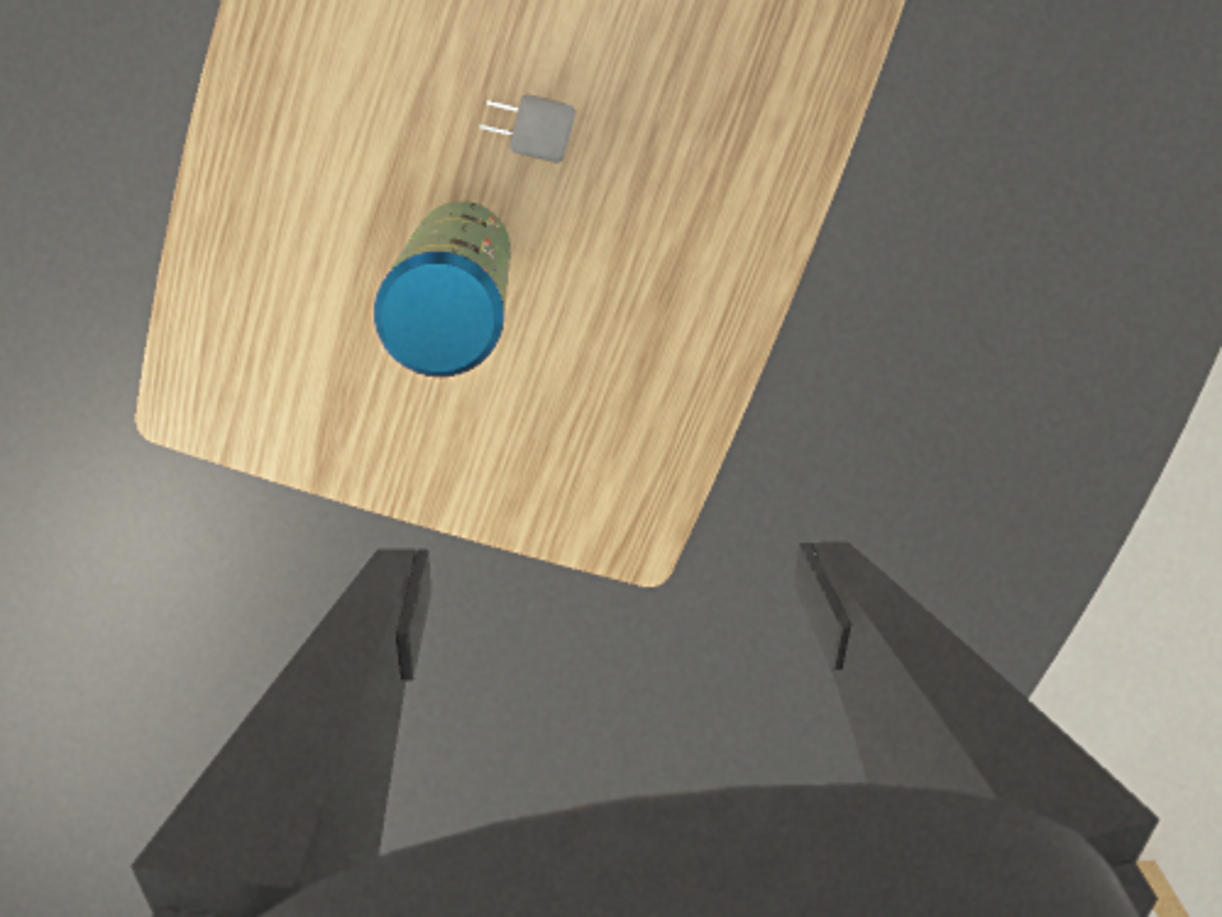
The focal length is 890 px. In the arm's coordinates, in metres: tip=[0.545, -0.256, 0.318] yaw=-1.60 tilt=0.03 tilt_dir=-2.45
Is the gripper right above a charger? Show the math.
Charger: at (538, 128)
Going straight down, the gripper lands at: (554, 199)
Gap right in the image ~ -0.008 m
Gap up in the image ~ 0.041 m
Image right, in the arm's axes = (cos(yaw), sin(yaw)) = (cos(-1.60), sin(-1.60)) = (-0.029, -1.000)
Image up, in the arm's axes = (-sin(yaw), cos(yaw)) = (1.000, -0.029)
Move = gap right * image right + gap up * image up = -0.008 * (-0.029, -1.000) + 0.041 * (1.000, -0.029) = (0.041, 0.007) m
New position = tip + move = (0.545, -0.256) + (0.041, 0.007) = (0.586, -0.249) m
Length of the move = sqrt(0.041**2 + 0.007**2) = 0.042 m
Lined up (within 0.02 m)? 0.042 >= 0.02, so no
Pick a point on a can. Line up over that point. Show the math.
Can: at (446, 292)
Going straight down, the gripper lands at: (554, 199)
Gap right in the image ~ -0.047 m
Gap up in the image ~ -0.015 m
Image right, in the arm's axes = (cos(yaw), sin(yaw)) = (cos(-1.60), sin(-1.60)) = (-0.029, -1.000)
Image up, in the arm's axes = (-sin(yaw), cos(yaw)) = (1.000, -0.029)
Move = gap right * image right + gap up * image up = -0.047 * (-0.029, -1.000) + (-0.015) * (1.000, -0.029) = (-0.014, 0.047) m
New position = tip + move = (0.545, -0.256) + (-0.014, 0.047) = (0.531, -0.209) m
Length of the move = sqrt((-0.014)**2 + 0.047**2) = 0.049 m
Lined up before moving (within 0.02 m)? 0.049 >= 0.02, so no
